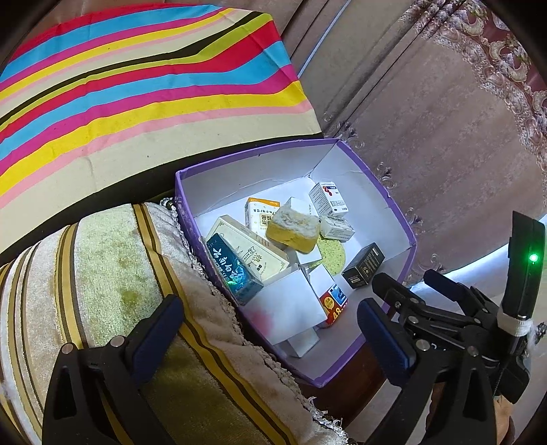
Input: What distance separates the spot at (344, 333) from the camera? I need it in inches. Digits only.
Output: 9.1
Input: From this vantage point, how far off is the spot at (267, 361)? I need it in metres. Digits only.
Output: 0.113
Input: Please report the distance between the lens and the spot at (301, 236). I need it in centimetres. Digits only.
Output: 26.2
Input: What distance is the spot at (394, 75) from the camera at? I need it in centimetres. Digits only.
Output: 55.9
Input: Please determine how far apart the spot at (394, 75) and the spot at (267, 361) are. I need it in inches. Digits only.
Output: 39.3
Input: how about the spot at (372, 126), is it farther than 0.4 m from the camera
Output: Yes
